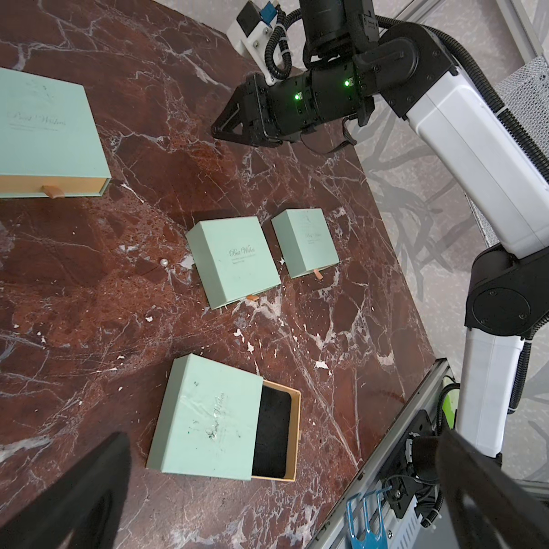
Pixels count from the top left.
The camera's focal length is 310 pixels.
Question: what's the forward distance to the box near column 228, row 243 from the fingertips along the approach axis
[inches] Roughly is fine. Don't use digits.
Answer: eleven inches

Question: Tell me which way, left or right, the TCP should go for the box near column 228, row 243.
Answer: left

